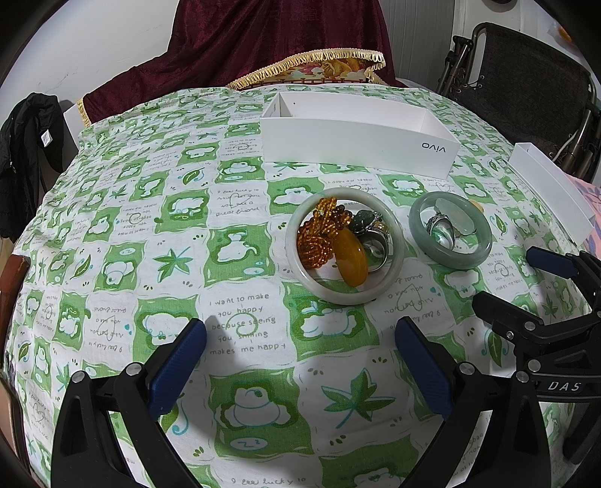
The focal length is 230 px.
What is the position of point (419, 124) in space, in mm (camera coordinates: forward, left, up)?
(227, -148, 164)

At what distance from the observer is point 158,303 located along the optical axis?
118 mm

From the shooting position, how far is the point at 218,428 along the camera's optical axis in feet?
0.26

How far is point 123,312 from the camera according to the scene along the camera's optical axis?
11.1 cm

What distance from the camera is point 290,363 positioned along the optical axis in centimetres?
10.1

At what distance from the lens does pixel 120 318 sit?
0.11 m

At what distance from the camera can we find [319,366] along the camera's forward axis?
10.0 cm

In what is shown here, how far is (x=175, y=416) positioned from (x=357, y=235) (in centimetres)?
14.0

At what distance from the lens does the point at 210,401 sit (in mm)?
87

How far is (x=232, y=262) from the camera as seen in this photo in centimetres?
13.7

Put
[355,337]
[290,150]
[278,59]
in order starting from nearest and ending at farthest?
[355,337]
[290,150]
[278,59]

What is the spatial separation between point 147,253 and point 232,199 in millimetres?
78

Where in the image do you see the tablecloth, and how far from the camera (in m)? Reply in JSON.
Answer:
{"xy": [240, 233], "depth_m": 0.150}

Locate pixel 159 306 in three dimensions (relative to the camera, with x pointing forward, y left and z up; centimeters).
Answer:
(11.7, 8.4, -3.0)

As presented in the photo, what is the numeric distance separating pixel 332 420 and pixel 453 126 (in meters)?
0.45

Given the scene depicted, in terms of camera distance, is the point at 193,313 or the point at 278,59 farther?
the point at 278,59

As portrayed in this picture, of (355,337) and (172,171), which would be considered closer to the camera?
(355,337)

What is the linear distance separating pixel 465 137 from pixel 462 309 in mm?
319
